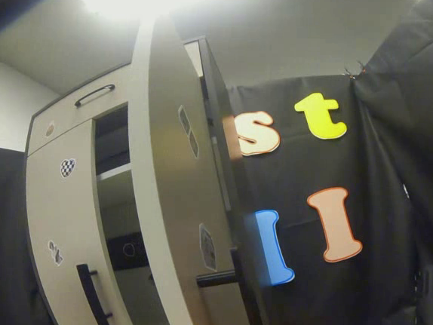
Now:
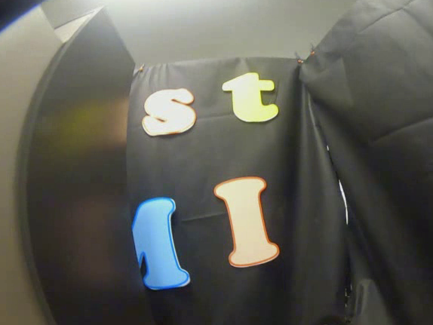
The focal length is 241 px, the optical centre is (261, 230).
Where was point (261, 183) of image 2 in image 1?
[343, 192]
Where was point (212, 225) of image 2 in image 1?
[308, 230]
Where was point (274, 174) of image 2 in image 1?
[352, 183]
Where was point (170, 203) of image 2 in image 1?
[274, 214]
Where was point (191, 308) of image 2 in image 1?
[293, 300]
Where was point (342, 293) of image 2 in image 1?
[413, 278]
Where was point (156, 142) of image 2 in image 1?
[251, 161]
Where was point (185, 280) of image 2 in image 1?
[291, 276]
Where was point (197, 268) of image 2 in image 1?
[299, 265]
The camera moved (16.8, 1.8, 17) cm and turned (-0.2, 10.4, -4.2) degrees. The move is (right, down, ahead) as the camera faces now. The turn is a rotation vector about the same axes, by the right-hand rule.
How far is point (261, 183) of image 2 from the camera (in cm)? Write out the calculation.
Same point in image 1: (343, 192)
Lens distortion: too large to triangulate
Depth ≈ 78.3 cm
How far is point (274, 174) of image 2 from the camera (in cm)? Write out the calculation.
Same point in image 1: (352, 183)
Lens distortion: too large to triangulate
Depth ≈ 79.8 cm
